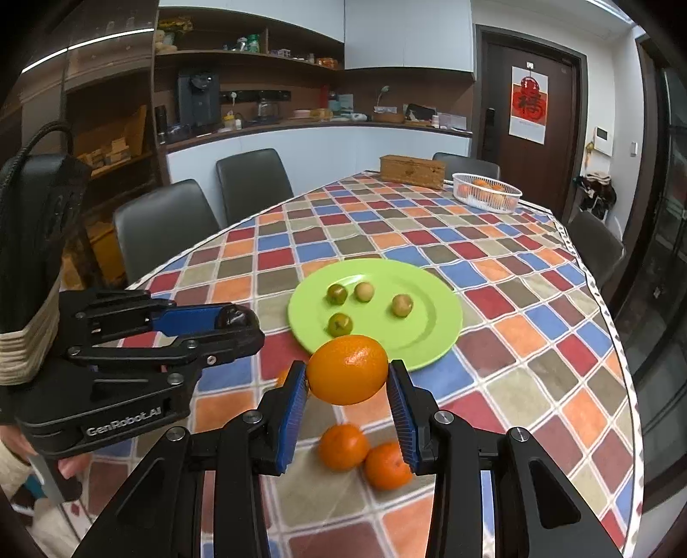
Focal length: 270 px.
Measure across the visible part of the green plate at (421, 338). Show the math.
Real size ≈ 21.9 cm
Edges: (292, 296), (461, 326)
Apparent size = √((461 − 292)² + (326 − 296)²) = 172 px
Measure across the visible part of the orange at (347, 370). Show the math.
Real size ≈ 3.2 cm
Edges: (339, 336), (356, 403)
Apparent size = √((356 − 339)² + (403 − 336)²) = 69 px
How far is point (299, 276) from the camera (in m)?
0.419
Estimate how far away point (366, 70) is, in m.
1.537
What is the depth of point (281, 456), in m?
0.067
